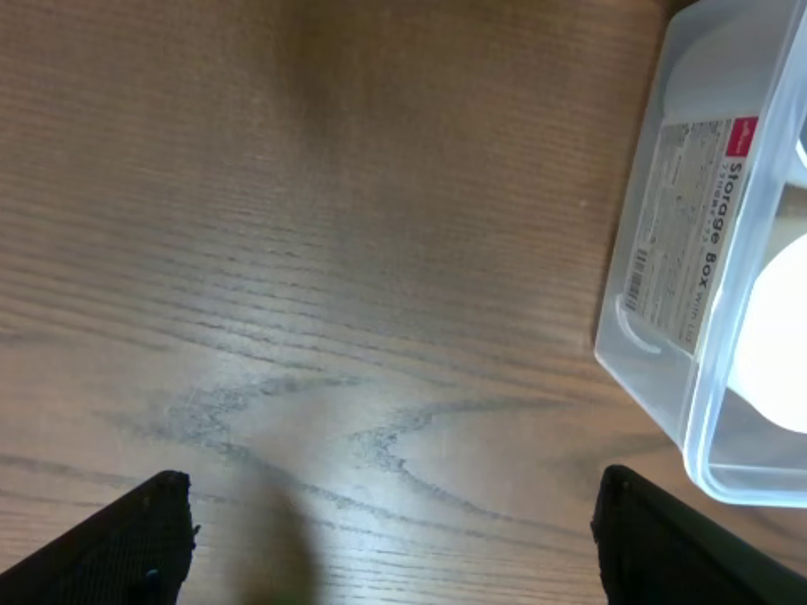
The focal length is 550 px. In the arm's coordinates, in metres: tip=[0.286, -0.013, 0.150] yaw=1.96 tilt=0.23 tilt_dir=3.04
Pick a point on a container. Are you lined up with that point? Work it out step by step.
Container: pixel (745, 49)
Where the gripper would land: (342, 288)
Gap right in the image ~ 0.134 m
Gap up in the image ~ 0.094 m
Image right, in the arm's axes = (cos(yaw), sin(yaw)) = (cos(1.96), sin(1.96)) = (-0.379, 0.925)
Image up, in the arm's axes = (-sin(yaw), cos(yaw)) = (-0.925, -0.379)
Move = gap right * image right + gap up * image up = 0.134 * (-0.379, 0.925) + 0.094 * (-0.925, -0.379) = (-0.138, 0.088) m
Target = tip + move = (0.286, -0.013) + (-0.138, 0.088) = (0.148, 0.075) m
Distance to move = sqrt((-0.138)**2 + 0.088**2) = 0.164 m
Lined up (within 0.02 m)? 0.164 >= 0.02, so no
